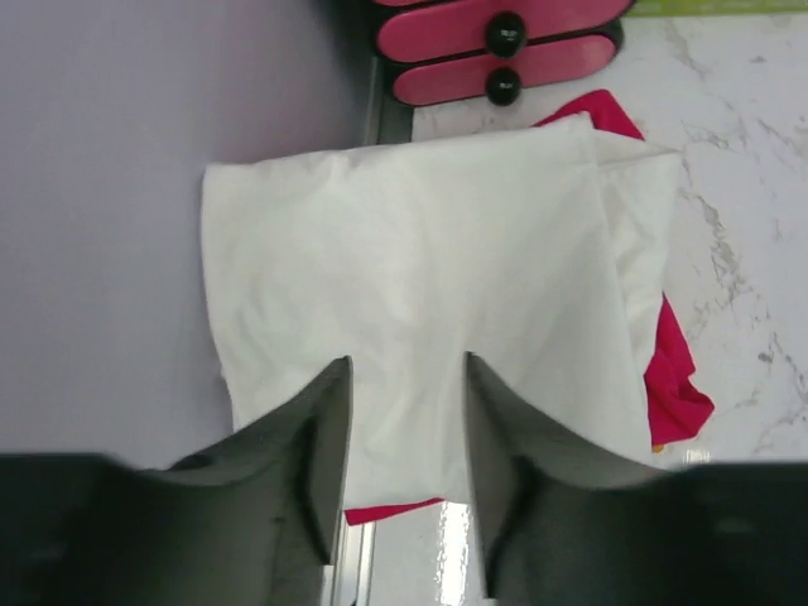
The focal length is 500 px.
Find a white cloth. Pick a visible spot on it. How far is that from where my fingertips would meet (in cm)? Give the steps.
Where the fingertips would meet: at (405, 366), depth ≈ 14.9 cm
White cloth: at (511, 249), depth ≈ 27.2 cm
Forward = object depth − fingertip depth = 27.2 − 14.9 = 12.3 cm
Right of the fingertips ≈ 5.7 cm
Down from the fingertips ≈ -4.9 cm
Distance = √(forward² + right² + down²) = √(12.3² + 5.7² + (-4.9)²) = 14.4 cm
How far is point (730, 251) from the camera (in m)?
0.39
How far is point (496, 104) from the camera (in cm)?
40.8
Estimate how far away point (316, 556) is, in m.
0.09
